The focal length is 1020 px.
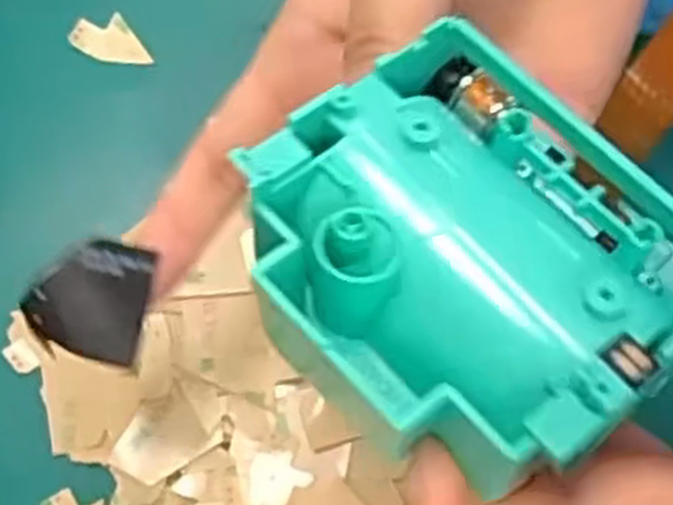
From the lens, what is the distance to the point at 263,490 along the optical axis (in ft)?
0.89

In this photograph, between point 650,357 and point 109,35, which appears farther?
point 109,35

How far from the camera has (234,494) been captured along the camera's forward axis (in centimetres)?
27.1

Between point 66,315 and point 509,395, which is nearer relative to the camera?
point 509,395

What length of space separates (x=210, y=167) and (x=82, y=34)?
0.373 feet

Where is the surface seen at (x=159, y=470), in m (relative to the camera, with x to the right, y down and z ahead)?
(-0.048, 0.059, 0.277)

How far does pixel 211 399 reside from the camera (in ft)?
0.93

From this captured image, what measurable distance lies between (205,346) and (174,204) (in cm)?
6.1

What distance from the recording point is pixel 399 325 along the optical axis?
173 mm

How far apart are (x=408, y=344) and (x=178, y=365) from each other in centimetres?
12.9

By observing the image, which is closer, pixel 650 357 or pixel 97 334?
pixel 650 357

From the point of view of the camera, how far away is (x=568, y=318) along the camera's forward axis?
16.4cm

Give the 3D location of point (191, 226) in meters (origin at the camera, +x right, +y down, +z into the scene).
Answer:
(-0.034, -0.006, 0.243)

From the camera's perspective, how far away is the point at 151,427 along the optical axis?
0.922 feet

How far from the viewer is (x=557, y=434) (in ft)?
0.50

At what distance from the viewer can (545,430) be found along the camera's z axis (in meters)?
0.15

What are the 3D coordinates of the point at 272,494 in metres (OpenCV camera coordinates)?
(-0.017, 0.064, 0.270)

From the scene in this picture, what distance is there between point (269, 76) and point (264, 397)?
9.4 cm

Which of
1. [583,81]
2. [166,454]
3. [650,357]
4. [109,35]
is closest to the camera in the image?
[650,357]

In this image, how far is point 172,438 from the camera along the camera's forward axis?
280mm

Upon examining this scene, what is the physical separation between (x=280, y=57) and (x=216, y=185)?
34 millimetres

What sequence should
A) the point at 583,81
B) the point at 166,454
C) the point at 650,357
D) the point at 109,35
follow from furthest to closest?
the point at 109,35 > the point at 166,454 > the point at 583,81 > the point at 650,357

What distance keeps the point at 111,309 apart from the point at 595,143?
12.2cm
